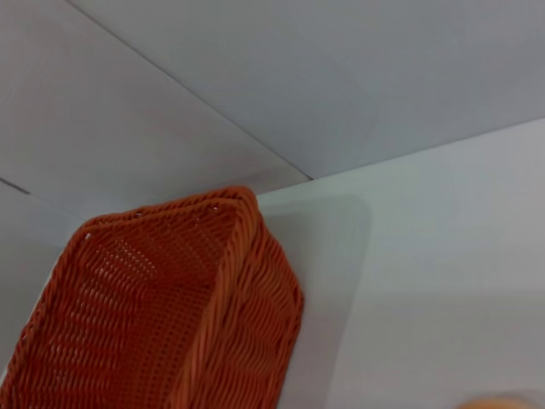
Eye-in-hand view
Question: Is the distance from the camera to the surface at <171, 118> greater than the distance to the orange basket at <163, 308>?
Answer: No

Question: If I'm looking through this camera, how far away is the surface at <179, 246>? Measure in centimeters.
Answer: Roughly 45.7 centimeters

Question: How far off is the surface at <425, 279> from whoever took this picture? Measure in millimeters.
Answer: Roughly 319 millimeters

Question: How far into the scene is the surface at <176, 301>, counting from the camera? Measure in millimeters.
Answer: Roughly 502 millimeters

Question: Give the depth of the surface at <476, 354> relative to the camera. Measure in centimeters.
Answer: Roughly 27.4 centimeters

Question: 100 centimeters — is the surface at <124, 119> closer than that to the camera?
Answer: Yes

